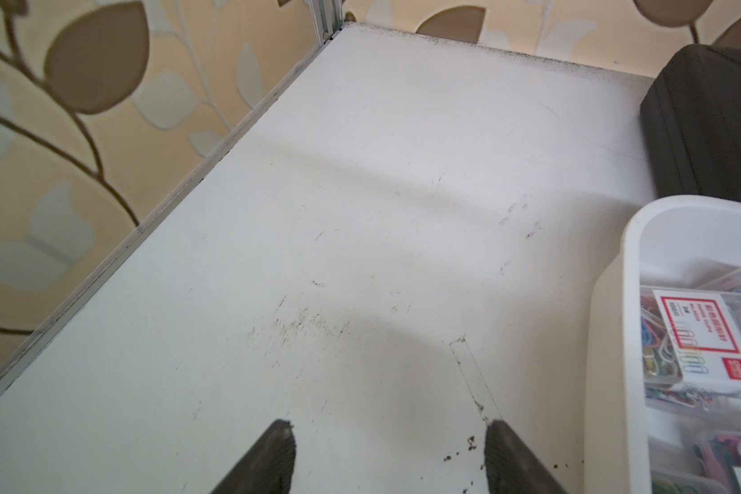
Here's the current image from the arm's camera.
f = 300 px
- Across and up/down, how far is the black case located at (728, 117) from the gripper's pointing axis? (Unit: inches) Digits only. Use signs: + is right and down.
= 10.1, -3.2
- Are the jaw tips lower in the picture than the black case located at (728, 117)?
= yes
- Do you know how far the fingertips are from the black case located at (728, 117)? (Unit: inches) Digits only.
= 12.9
